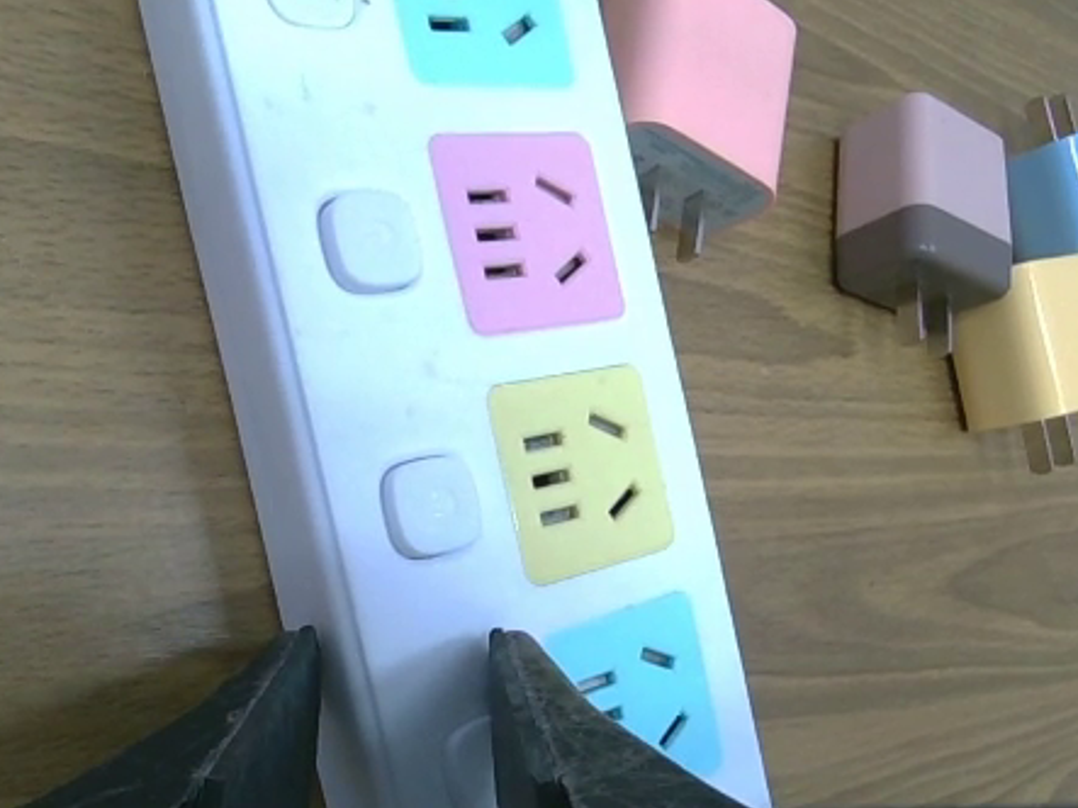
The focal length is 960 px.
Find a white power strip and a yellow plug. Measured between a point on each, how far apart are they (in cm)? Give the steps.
White power strip: pixel (264, 239), depth ≈ 14.0 cm
Yellow plug: pixel (1035, 341), depth ≈ 24.8 cm
Difference across the image ≈ 18.3 cm
Depth difference = 24.8 - 14.0 = 10.8 cm
Straight-line distance = √(difference across the image² + depth difference²) = √(18.3² + 10.8²) = 21.2 cm
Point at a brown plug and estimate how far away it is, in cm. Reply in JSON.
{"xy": [921, 191], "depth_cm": 22.7}
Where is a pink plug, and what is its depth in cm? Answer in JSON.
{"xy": [702, 69], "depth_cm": 19.2}
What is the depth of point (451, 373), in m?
0.151
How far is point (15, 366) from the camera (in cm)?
14.8
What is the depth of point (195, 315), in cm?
16.3
